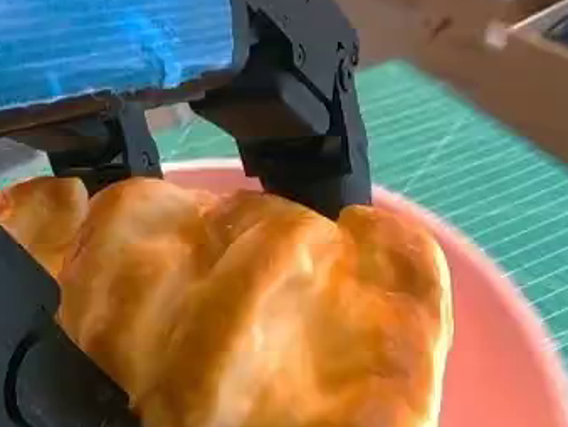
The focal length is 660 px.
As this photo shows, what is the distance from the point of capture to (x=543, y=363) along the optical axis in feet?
0.640

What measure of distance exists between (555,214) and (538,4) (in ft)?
5.440

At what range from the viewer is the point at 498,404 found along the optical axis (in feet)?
0.669

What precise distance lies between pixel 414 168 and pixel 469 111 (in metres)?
0.081

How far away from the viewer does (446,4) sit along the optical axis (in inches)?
78.23

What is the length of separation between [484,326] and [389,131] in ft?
0.828

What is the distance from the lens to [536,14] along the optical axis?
1830 millimetres

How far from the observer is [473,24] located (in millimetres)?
1934

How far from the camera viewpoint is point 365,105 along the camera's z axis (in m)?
0.478

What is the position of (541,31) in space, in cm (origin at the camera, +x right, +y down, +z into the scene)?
(64.6, -46.0, 169.4)

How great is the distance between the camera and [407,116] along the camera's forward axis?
0.462 meters

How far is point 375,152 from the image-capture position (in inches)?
16.98

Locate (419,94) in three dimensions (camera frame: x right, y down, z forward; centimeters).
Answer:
(9.8, -8.6, 48.7)

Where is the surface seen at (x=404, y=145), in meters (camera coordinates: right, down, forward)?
(0.078, -0.045, 0.437)

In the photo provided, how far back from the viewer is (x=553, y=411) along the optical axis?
18.7 centimetres

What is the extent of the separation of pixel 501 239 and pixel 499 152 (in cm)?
8.4
